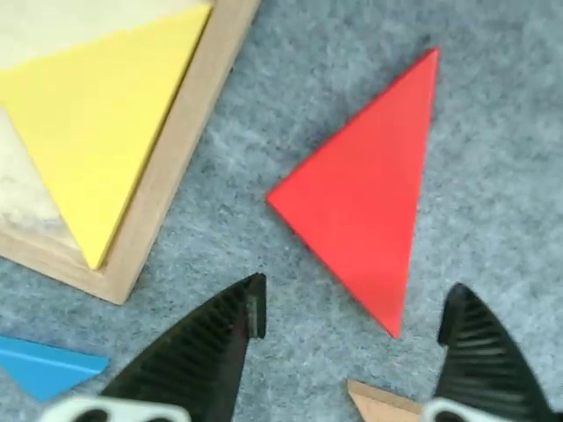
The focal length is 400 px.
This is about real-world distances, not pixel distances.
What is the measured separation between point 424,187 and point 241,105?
0.221ft

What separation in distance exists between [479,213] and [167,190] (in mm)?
107

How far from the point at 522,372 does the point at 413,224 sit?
0.181 ft

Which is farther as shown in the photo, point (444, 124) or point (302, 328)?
point (302, 328)

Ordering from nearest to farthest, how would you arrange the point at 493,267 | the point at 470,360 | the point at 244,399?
the point at 470,360 < the point at 493,267 < the point at 244,399

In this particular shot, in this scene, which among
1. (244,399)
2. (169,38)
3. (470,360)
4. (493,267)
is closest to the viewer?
(470,360)

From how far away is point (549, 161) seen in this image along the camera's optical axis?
13.2 cm

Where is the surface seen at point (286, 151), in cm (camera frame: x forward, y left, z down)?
(13.2, 0.1, -2.0)

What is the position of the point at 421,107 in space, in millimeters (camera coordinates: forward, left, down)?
(118, -39, -31)

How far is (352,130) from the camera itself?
0.121m

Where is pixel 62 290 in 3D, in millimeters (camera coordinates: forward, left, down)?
(152, 88, 30)

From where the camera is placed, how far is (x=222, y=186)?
0.449 ft

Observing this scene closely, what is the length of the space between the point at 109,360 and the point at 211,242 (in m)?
0.072

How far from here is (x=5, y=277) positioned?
5.91 inches

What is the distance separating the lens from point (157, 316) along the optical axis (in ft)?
0.516

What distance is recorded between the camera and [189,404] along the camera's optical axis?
0.078 m

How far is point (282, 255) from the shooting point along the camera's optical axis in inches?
5.74

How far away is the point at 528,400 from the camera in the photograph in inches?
3.01

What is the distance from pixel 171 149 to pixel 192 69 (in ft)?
0.082

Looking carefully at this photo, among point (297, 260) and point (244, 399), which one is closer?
point (297, 260)

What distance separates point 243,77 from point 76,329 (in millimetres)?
120

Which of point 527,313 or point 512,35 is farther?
point 527,313

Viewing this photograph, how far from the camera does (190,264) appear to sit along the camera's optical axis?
149 mm
